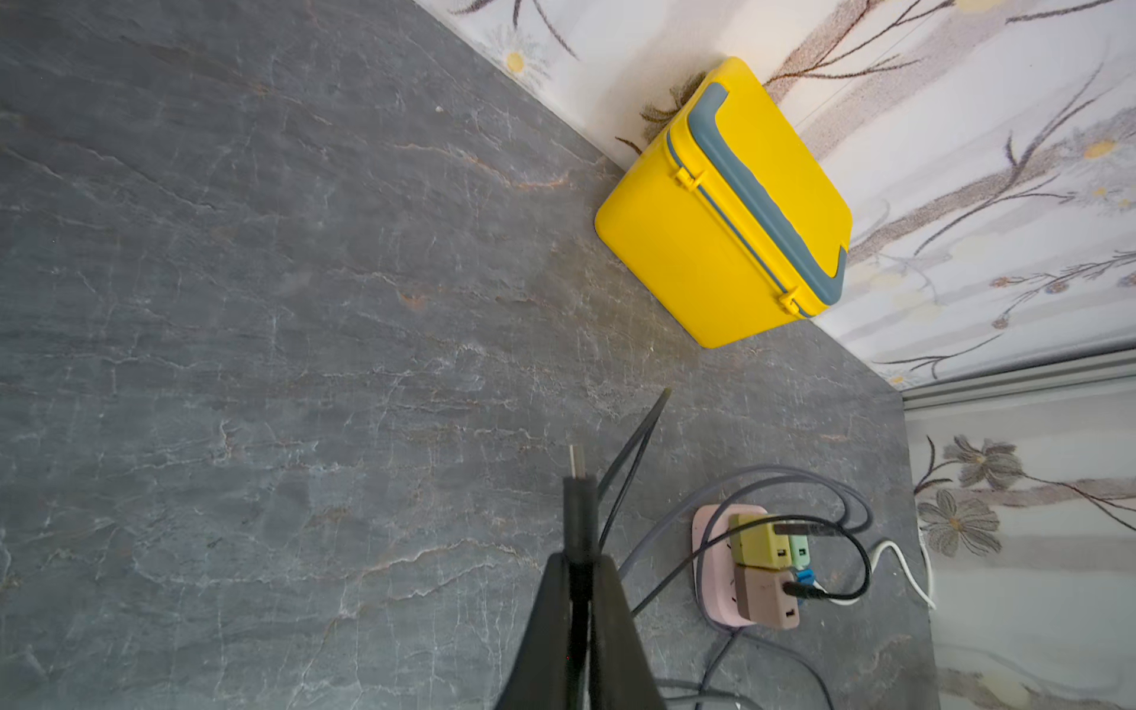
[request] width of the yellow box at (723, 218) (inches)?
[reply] roughly 8.2 in
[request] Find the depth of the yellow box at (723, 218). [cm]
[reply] It's roughly 33.8 cm from the lens.
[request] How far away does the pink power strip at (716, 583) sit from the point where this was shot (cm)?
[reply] Roughly 35.9 cm from the viewpoint.
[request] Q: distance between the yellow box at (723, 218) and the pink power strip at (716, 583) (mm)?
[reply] They're about 303 mm apart.
